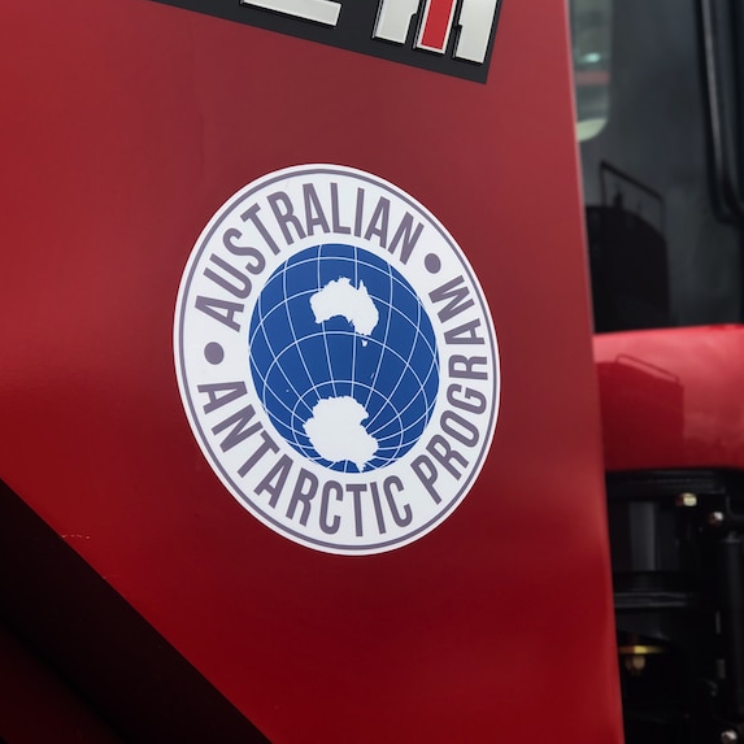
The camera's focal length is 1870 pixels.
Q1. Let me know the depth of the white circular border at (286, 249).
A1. Depth: 1.889 m.

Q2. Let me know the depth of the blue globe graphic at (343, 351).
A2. Depth: 1.906 m.

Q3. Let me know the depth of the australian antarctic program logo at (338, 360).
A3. Depth: 1.900 m.

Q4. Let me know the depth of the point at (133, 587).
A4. Depth: 1.736 m.

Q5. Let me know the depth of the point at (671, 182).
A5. Depth: 2.787 m.

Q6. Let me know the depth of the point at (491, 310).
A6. Depth: 2.045 m.

